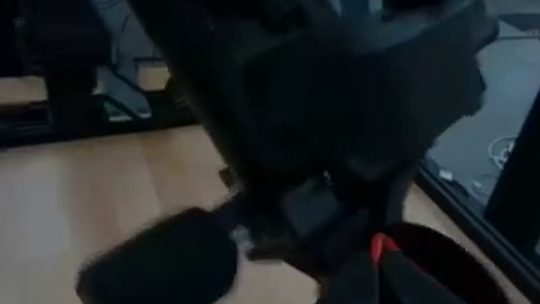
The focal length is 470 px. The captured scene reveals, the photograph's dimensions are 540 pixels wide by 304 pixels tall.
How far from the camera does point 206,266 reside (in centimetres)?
13.6

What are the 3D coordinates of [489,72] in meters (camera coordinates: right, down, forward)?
(1.458, -0.534, 2.978)

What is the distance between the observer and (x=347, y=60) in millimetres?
135

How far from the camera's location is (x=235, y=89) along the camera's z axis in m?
0.162

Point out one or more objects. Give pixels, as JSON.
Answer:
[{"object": "red cord", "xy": [378, 245]}, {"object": "spool", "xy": [450, 274]}]

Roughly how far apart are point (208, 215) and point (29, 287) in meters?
0.338

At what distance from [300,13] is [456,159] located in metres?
2.097

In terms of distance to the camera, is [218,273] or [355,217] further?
[355,217]

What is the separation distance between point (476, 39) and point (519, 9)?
476.1 centimetres

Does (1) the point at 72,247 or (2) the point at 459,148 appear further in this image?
(2) the point at 459,148

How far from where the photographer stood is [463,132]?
2303mm

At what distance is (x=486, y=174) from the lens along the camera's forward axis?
1.996 meters

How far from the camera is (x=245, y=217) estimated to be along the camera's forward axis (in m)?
0.169

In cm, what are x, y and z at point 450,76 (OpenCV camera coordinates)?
(5.5, -2.3, 13.7)

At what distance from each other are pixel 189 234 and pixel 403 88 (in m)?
0.074

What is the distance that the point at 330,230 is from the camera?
6.43 inches

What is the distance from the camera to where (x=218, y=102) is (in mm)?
166

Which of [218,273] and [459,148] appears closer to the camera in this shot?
[218,273]
